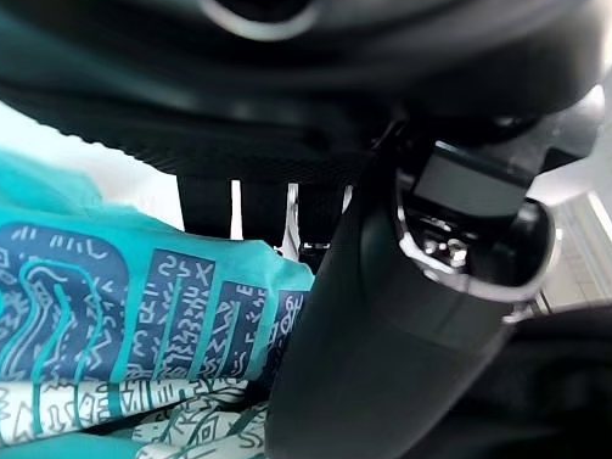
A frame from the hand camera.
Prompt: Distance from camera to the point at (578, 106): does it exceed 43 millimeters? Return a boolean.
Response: True

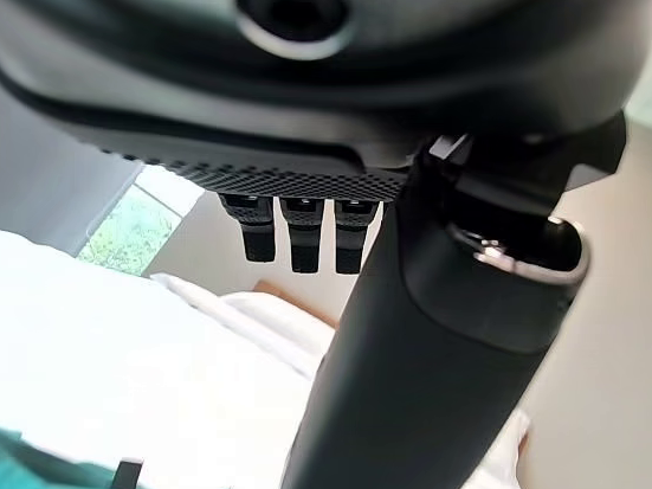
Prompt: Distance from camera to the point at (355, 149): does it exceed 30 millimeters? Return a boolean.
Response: True

